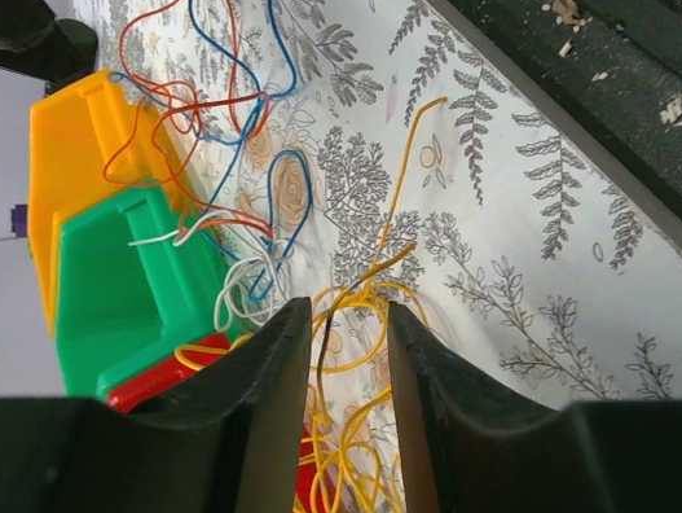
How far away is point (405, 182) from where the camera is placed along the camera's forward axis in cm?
18.8

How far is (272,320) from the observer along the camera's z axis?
0.122 metres

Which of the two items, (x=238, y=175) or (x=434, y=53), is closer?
(x=434, y=53)

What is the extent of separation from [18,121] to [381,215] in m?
0.717

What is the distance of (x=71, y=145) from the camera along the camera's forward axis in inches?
16.21

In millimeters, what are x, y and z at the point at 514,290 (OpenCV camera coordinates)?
(54, 11, 156)

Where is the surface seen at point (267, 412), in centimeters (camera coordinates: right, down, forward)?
(-1.1, 2.4, 7.9)

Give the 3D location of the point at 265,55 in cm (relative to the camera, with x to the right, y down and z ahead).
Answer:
(-3.8, -10.2, 25.6)

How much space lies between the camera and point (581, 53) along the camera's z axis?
0.469 ft

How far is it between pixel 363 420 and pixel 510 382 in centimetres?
8.4

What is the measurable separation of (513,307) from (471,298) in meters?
0.016

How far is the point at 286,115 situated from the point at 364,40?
6.4 centimetres

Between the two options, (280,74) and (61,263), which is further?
(61,263)

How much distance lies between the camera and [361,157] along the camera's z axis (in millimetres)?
207

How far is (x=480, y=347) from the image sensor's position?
17.0cm

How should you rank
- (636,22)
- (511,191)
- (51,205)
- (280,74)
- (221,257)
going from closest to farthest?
(636,22) < (511,191) < (280,74) < (221,257) < (51,205)

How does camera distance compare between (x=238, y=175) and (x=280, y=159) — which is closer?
(x=280, y=159)

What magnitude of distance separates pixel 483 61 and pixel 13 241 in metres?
0.928

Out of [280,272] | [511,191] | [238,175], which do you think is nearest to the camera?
[511,191]

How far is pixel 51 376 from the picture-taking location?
74.4 cm

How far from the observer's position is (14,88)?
67.8 centimetres

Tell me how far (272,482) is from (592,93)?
0.425ft

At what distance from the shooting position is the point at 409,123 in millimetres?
183
